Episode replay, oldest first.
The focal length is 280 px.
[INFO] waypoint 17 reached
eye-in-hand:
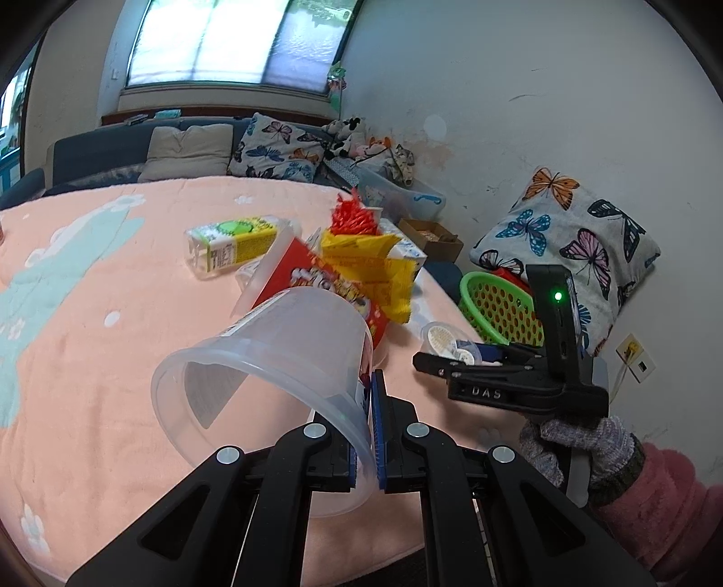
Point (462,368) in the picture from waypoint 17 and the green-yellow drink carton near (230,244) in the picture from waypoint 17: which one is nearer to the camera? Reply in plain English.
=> Between point (462,368) in the picture from waypoint 17 and the green-yellow drink carton near (230,244) in the picture from waypoint 17, the one that comes first in depth is point (462,368) in the picture from waypoint 17.
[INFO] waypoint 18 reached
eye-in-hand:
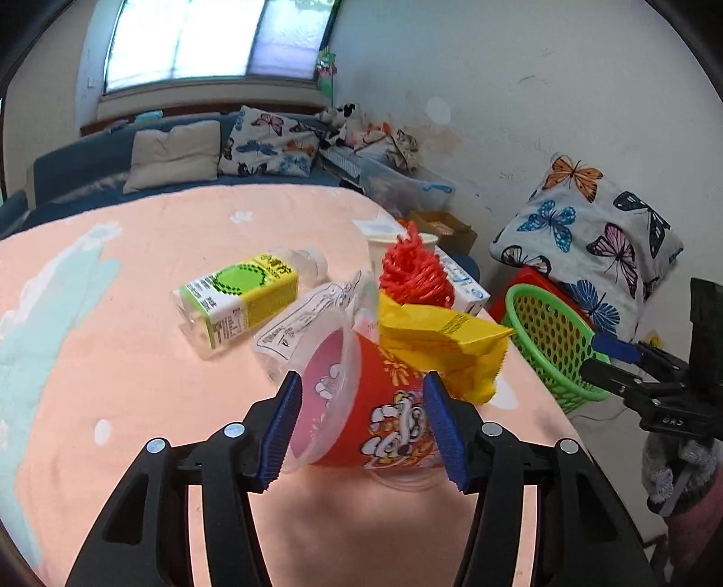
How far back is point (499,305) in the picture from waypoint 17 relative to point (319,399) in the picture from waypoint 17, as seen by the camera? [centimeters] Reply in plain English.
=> Seen from the camera, point (499,305) in the picture from waypoint 17 lies further off than point (319,399) in the picture from waypoint 17 by about 50.8cm.
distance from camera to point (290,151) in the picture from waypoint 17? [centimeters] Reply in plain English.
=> The depth of point (290,151) in the picture from waypoint 17 is 160.8cm.
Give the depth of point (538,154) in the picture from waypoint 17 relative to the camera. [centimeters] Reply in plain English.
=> Point (538,154) in the picture from waypoint 17 lies at roughly 83.3cm from the camera.
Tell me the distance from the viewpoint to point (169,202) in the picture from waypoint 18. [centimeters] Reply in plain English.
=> The estimated depth of point (169,202) in the picture from waypoint 18 from the camera is 38.8cm.
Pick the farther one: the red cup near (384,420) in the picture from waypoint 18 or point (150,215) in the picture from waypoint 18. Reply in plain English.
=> Looking at the red cup near (384,420) in the picture from waypoint 18 and point (150,215) in the picture from waypoint 18, the one further back is point (150,215) in the picture from waypoint 18.
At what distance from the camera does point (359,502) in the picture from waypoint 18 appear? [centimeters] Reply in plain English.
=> The image puts point (359,502) in the picture from waypoint 18 at a depth of 15.4cm.
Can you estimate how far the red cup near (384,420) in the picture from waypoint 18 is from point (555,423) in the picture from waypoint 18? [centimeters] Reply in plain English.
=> The straight-line distance between point (555,423) in the picture from waypoint 18 and the red cup near (384,420) in the picture from waypoint 18 is 25.2cm.
